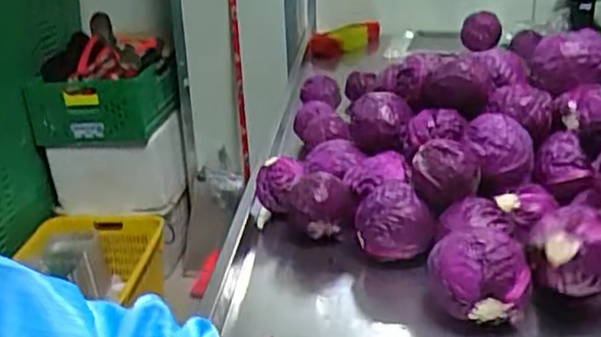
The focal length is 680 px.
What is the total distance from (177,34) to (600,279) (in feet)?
6.11

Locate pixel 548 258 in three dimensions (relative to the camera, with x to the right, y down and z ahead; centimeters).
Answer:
(28.9, 10.5, 79.5)

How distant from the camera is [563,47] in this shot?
3.702 feet

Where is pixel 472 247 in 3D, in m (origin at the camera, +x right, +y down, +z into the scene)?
(0.205, 0.094, 0.813)

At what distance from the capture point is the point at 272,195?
3.760 feet

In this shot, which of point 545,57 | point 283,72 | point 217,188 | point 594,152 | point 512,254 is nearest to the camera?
point 512,254

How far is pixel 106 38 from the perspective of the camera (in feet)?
7.59

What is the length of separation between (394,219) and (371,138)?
0.782 ft

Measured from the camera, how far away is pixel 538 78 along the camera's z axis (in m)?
1.15

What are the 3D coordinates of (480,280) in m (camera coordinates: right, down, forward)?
(0.212, 0.132, 0.803)

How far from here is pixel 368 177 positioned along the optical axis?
1.08 meters

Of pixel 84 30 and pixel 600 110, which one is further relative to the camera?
pixel 84 30

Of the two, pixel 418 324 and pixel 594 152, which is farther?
pixel 594 152

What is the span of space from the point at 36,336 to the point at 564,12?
259.5 centimetres

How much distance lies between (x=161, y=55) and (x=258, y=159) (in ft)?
1.70

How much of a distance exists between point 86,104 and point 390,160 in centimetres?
148.5

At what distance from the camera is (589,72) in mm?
1142

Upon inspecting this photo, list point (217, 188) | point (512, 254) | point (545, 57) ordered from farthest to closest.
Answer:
1. point (217, 188)
2. point (545, 57)
3. point (512, 254)

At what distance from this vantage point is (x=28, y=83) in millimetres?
2364

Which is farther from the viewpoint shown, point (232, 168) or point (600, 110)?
point (232, 168)

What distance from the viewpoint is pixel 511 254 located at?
0.81m

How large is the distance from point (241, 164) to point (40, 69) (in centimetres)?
78.8

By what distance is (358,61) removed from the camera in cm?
217.6
